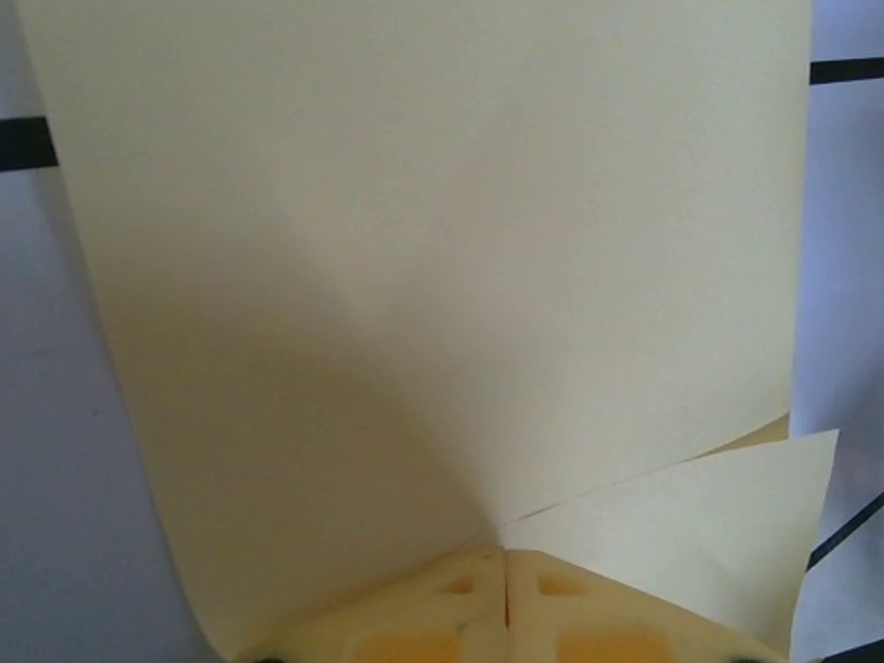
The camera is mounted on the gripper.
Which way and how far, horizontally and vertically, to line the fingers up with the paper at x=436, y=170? About 0.3 in to the left and 2.1 in up.
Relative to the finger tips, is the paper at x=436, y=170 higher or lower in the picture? The paper at x=436, y=170 is higher in the picture.
